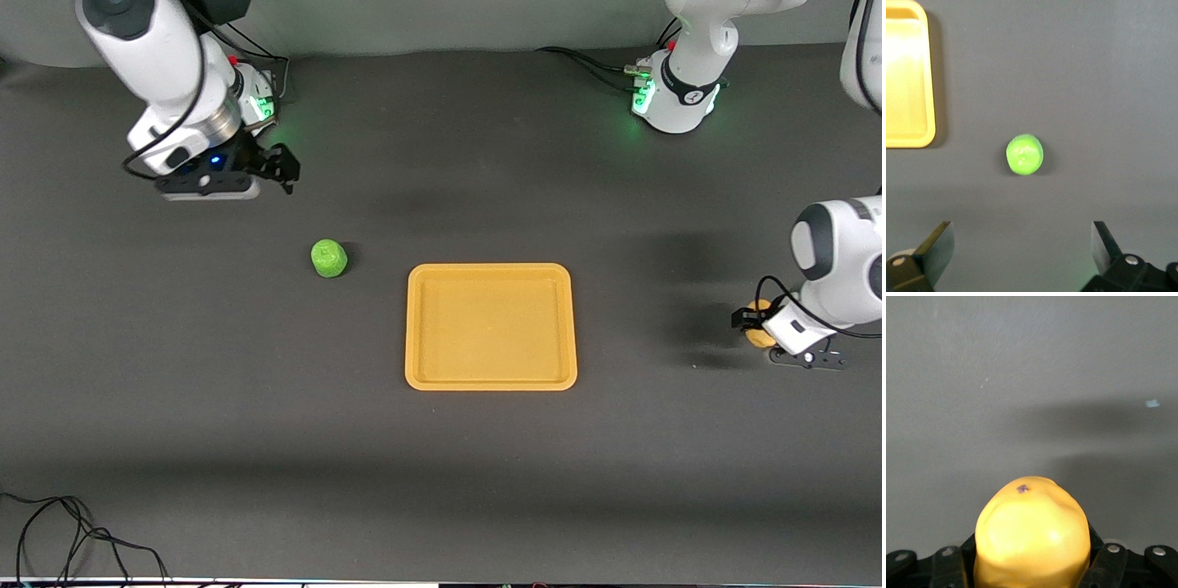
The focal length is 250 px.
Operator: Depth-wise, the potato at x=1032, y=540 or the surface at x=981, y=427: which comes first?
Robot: The potato at x=1032, y=540.
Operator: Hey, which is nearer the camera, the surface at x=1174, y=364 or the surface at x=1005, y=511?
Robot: The surface at x=1005, y=511.
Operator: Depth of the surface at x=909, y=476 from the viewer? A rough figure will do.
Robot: 22 cm.
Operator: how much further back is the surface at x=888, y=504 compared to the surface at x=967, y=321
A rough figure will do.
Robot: 4 cm.
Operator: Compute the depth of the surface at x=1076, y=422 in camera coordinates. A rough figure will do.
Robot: 19 cm.
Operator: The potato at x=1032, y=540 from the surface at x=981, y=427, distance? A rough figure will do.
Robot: 12 cm.
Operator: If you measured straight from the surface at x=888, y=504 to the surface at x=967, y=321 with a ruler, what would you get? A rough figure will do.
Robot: 17 cm.
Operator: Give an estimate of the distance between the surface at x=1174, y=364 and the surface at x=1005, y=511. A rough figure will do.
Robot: 16 cm.
